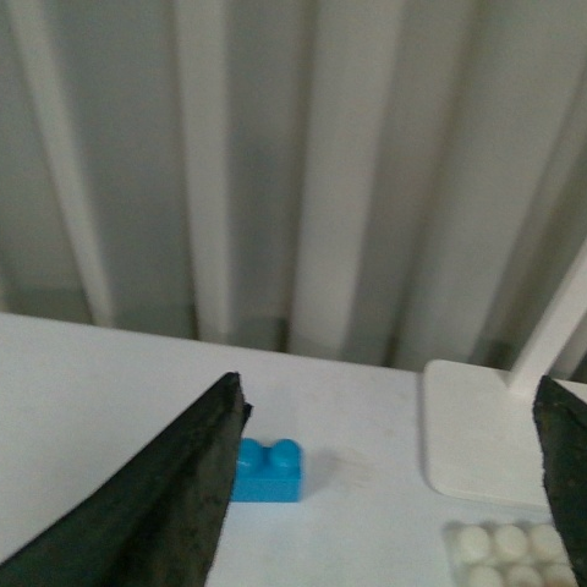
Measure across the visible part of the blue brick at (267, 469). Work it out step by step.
Actual span ≈ 4.9 cm
Edge pixels: (267, 448), (267, 502)
Span in the image = 502 - 448 = 54 px
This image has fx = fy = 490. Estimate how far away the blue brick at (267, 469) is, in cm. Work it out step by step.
Distance from the camera = focal length * actual span / span in the image = 490 * 4.9 / 54 = 44.5 cm
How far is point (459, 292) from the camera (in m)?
0.570
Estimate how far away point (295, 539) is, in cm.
40.8
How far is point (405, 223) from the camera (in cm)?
56.1
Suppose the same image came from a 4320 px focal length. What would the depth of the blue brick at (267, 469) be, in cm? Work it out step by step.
Distance from the camera = focal length * actual span / span in the image = 4320 * 4.9 / 54 = 392.0 cm
